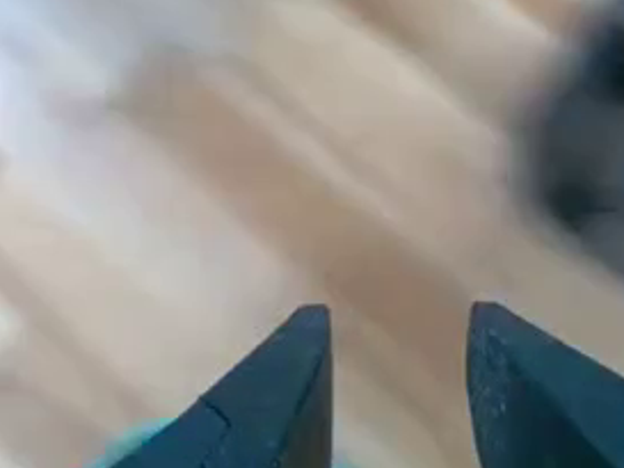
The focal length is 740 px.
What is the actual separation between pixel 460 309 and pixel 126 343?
13.1 centimetres

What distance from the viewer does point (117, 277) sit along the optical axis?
29.8 centimetres

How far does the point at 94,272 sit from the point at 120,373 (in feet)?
0.13

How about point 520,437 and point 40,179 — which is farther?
point 40,179

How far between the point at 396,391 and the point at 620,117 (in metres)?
0.14

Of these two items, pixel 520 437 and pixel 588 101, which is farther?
pixel 588 101

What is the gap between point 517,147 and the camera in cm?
28.6

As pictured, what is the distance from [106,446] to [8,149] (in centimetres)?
12.6

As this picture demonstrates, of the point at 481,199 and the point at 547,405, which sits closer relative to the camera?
the point at 547,405

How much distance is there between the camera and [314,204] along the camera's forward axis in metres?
0.29

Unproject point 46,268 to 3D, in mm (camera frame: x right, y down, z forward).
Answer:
(-106, 13, 301)

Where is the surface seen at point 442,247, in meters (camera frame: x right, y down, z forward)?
(0.051, 0.005, 0.288)

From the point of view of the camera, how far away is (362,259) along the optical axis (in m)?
0.29

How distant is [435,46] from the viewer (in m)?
0.29

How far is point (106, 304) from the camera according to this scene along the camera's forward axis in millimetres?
298

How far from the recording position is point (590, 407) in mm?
72

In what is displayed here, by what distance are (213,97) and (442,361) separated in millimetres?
138

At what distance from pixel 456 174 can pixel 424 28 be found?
0.196 ft

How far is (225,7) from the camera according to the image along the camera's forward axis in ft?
0.98

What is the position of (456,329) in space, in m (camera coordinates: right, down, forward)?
(0.056, 0.037, 0.286)

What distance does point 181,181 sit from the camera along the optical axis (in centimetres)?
29.8
